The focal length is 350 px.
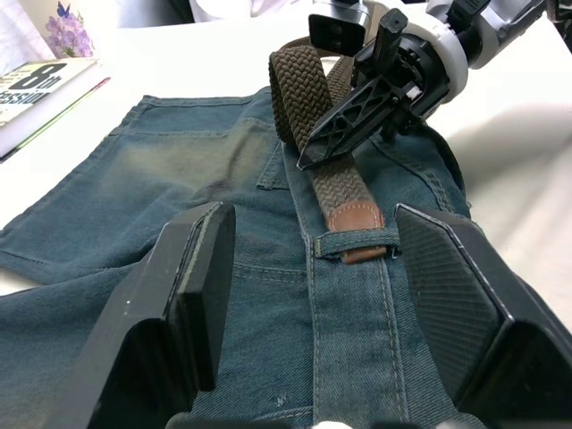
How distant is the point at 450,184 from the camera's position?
21.9 cm

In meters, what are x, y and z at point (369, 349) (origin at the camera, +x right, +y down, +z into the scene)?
(0.041, 0.062, 0.161)

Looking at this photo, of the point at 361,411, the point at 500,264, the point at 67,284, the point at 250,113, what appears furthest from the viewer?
the point at 250,113

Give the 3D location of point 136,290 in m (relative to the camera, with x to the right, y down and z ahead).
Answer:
(-0.025, 0.013, 0.060)

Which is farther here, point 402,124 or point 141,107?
point 141,107

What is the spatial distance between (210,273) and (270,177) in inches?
8.54

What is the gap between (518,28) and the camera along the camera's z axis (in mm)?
210

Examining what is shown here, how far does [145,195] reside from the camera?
29.8 centimetres

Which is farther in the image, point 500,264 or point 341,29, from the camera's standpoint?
point 341,29

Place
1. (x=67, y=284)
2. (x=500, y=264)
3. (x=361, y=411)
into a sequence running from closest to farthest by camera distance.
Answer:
(x=500, y=264), (x=361, y=411), (x=67, y=284)

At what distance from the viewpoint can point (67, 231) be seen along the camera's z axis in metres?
0.284

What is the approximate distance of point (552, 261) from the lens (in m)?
0.213

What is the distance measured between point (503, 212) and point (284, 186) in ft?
0.525

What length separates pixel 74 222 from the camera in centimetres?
29.3

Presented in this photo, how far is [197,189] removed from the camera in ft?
0.933

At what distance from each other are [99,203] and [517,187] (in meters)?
0.341

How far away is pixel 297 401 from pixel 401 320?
6.1cm

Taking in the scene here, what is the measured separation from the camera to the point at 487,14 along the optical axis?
0.684 feet

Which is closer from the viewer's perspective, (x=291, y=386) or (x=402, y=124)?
(x=291, y=386)

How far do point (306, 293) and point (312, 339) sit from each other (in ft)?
0.090

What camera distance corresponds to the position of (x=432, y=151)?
0.250 m

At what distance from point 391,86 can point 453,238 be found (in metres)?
0.173

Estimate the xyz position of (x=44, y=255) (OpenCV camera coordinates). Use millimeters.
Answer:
(-181, 31, 268)
